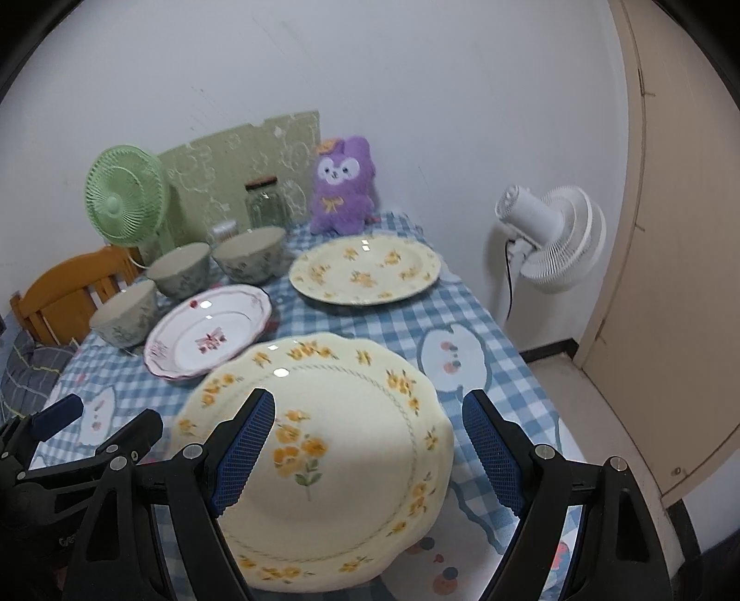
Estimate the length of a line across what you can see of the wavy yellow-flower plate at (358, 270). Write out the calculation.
Real span ≈ 20.2 cm
Opposite edges: (289, 278), (440, 262)
Apparent span = sqrt((440 - 289)^2 + (278 - 262)^2) = 152 px
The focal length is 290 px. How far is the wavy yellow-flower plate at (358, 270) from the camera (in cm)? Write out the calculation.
Distance from the camera = focal length * real span / apparent span = 290 * 20.2 / 152 = 38.5 cm
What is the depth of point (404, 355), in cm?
28.0
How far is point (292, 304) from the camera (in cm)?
36.7
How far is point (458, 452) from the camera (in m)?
0.190
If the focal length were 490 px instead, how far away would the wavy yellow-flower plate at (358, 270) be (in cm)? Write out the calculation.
Distance from the camera = focal length * real span / apparent span = 490 * 20.2 / 152 = 65.1 cm
